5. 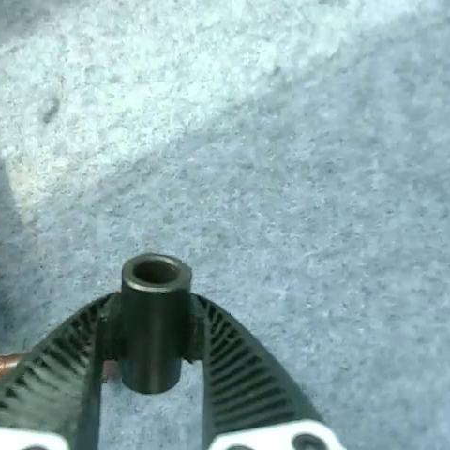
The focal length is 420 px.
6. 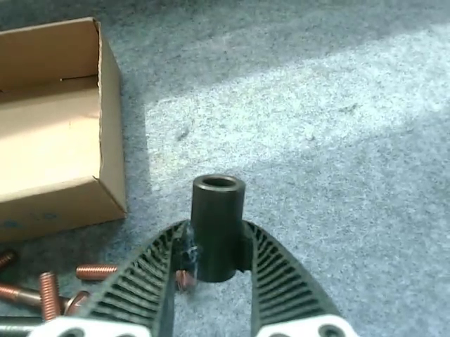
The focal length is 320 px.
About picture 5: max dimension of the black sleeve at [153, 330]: 0.04 metres
